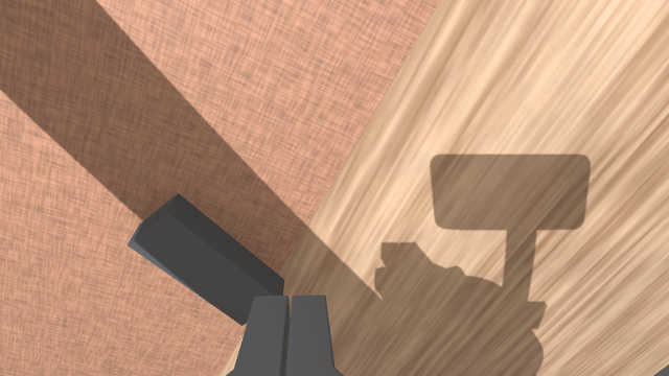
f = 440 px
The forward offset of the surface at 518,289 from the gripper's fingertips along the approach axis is 12.3 cm.
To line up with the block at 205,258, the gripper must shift left.
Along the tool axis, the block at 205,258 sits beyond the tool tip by 10.4 cm.
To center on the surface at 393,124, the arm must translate right.
